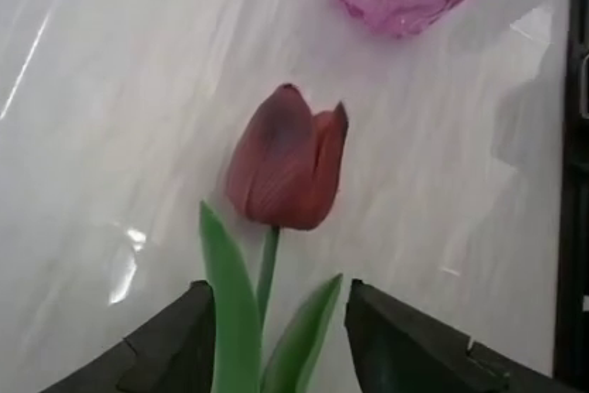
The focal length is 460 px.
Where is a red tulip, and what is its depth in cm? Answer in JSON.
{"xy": [288, 157], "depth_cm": 14.0}
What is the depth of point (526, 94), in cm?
24.5
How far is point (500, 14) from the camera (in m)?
0.248
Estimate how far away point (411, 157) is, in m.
0.207
